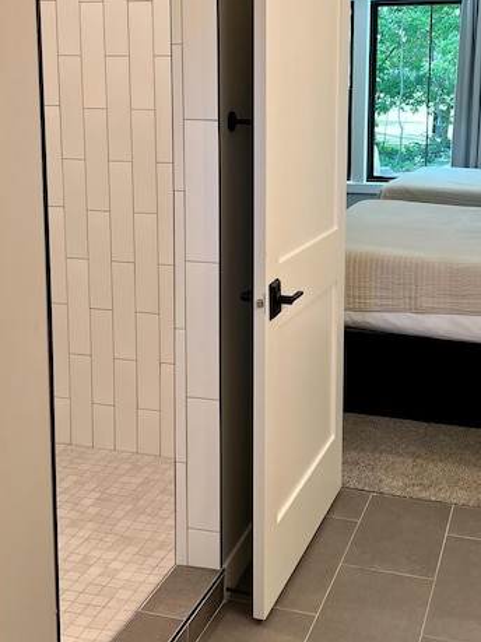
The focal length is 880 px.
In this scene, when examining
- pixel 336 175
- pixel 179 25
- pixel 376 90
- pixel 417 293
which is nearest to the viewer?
pixel 179 25

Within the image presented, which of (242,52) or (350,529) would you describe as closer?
(242,52)

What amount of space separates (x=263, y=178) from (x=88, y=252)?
1.40m

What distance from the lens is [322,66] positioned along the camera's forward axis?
265 cm

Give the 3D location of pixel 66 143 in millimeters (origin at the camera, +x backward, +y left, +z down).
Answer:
(-3351, 668, -683)

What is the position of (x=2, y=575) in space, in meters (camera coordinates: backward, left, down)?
(-1.59, 0.41, 0.44)

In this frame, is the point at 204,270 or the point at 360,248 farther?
the point at 360,248

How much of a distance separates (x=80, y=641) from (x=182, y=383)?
710 millimetres

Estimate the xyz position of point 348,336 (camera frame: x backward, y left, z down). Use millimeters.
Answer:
(-3997, -494, 67)

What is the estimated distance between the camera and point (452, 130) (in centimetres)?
774

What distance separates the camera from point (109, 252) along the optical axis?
3411 millimetres

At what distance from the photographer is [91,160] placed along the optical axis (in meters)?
3.34

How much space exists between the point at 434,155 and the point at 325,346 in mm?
5528

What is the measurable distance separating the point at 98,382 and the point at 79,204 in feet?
2.34

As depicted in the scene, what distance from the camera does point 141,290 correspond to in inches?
134

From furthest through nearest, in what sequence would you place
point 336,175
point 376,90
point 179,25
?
point 376,90 → point 336,175 → point 179,25

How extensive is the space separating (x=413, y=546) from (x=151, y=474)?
1026 mm

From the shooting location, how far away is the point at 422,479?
3.45m

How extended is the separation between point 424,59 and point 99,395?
551 centimetres

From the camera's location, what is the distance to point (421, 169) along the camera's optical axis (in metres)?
7.15

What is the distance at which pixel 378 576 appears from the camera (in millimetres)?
2802

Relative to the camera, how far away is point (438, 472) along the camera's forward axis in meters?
3.51

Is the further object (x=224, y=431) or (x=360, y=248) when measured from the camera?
(x=360, y=248)
